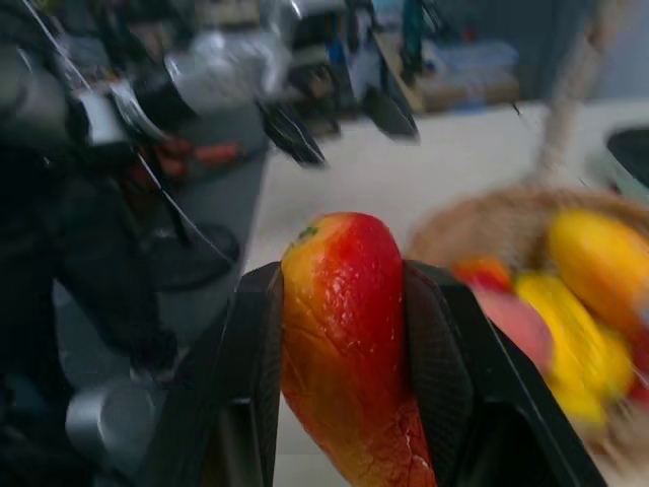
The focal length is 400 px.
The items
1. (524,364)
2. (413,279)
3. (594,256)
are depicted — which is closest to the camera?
(524,364)

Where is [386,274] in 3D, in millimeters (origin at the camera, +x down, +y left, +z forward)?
(7, -15, 90)

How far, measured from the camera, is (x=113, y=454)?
1.315 ft

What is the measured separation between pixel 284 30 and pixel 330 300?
24.0cm

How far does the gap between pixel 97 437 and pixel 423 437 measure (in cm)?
42.3

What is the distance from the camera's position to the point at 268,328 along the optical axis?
68 millimetres

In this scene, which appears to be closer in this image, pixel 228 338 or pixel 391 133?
pixel 228 338

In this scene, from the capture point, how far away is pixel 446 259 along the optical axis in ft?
0.97

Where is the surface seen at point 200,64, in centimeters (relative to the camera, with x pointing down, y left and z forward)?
(-13.7, 9.2, 30.7)

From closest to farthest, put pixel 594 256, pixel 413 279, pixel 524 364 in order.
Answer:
pixel 524 364 → pixel 413 279 → pixel 594 256

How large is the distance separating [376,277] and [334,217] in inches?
0.73

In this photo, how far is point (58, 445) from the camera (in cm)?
38.7

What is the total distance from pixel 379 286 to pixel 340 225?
1.7 centimetres

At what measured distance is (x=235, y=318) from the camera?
0.225 feet

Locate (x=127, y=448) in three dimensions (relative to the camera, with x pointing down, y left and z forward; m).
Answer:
(0.216, 0.201, 0.413)

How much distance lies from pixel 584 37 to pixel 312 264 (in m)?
0.22

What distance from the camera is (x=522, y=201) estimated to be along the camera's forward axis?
29.9cm

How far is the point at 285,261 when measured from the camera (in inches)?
3.64

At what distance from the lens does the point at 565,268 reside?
0.28m

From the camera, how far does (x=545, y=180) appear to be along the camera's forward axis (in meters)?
0.29

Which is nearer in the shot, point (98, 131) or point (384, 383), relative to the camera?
point (384, 383)

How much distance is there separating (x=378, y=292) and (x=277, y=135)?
23.4 centimetres
